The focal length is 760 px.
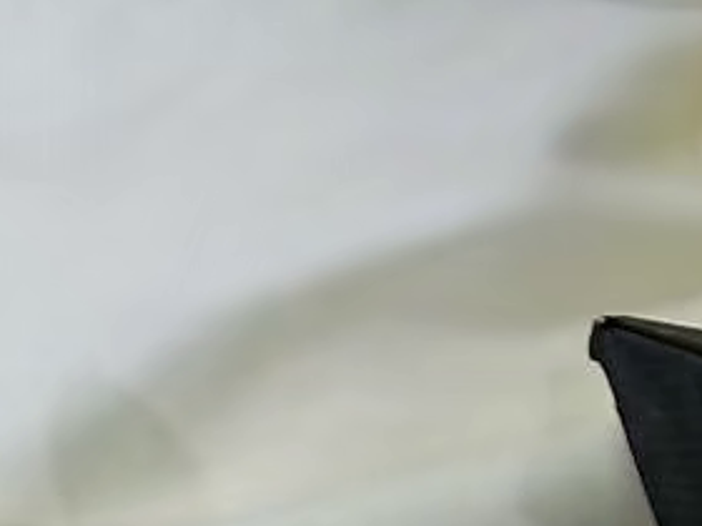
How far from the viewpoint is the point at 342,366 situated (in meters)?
0.134

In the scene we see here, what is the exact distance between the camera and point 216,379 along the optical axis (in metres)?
0.136

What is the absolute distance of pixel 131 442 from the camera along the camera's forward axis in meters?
0.135

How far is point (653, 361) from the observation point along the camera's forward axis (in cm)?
8.8

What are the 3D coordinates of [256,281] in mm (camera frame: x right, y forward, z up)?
(-18, 144, -4)

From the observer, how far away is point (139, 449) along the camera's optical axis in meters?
0.134

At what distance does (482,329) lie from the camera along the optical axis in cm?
13.2

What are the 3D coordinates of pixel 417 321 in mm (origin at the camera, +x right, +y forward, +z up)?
(12, 135, -11)

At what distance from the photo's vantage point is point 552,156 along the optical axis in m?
0.144

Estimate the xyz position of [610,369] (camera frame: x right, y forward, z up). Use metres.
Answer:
(0.031, 0.095, -0.013)

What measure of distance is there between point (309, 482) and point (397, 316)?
0.033m

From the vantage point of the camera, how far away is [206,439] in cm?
13.2

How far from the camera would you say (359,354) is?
134 millimetres
